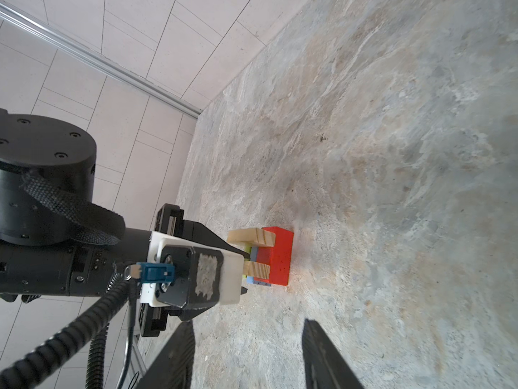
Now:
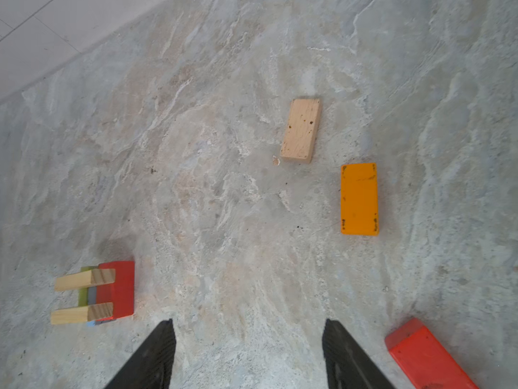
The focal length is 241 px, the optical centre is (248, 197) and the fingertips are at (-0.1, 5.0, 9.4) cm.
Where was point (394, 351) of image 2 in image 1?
out of view
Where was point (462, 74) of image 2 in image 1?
out of view
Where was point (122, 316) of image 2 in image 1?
[276, 283]
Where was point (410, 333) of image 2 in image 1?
out of view
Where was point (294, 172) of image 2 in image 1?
out of view
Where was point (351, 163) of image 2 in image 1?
out of view
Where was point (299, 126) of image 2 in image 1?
out of view
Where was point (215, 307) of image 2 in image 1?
[391, 310]
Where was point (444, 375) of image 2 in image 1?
out of view
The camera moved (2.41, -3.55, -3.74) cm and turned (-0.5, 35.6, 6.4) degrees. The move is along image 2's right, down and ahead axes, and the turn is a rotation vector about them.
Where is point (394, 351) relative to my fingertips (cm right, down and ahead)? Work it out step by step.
Same point in image 1: out of view, so can't triangulate
Depth ≈ 16.4 cm
Right of the camera ≈ 10.0 cm
Down from the camera ≈ 9.8 cm
From the fingertips = (right, down, depth) - fingertips = (10.0, 9.8, 16.4) - (-0.1, 5.0, 9.4) = (10.1, 4.8, 7.0) cm
Between the fingers? no
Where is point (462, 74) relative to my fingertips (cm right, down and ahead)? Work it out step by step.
Same point in image 1: out of view, so can't triangulate
Depth ≈ 20.8 cm
Right of the camera ≈ 18.5 cm
Down from the camera ≈ -10.0 cm
From the fingertips = (right, down, depth) - fingertips = (18.5, -10.0, 20.8) - (-0.1, 5.0, 9.4) = (18.6, -15.0, 11.4) cm
Between the fingers? no
